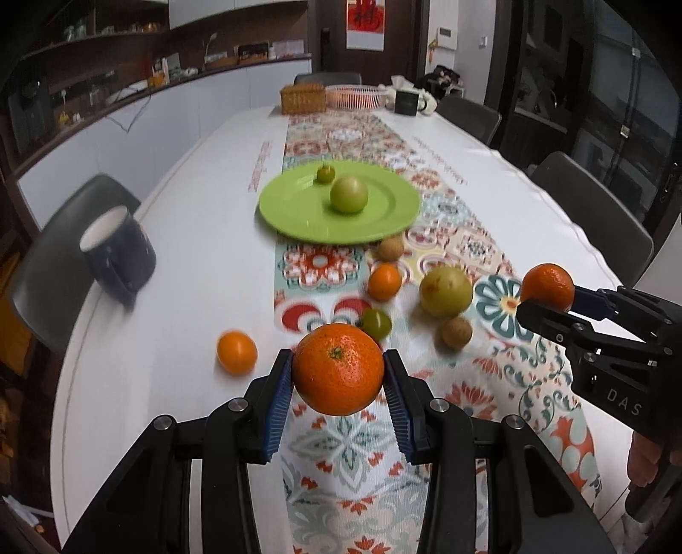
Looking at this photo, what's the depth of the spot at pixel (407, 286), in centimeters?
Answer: 26.0 centimeters from the camera.
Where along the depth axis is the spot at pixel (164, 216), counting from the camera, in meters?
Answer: Somewhere near 0.357 meters.
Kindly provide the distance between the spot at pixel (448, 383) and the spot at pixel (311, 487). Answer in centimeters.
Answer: Roughly 13.5 centimeters in a straight line.
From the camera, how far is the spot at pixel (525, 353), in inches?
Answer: 8.1 inches or so.
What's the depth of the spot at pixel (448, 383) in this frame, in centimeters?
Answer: Depth: 19.4 centimeters.
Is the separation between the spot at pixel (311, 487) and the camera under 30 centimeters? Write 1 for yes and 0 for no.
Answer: 1
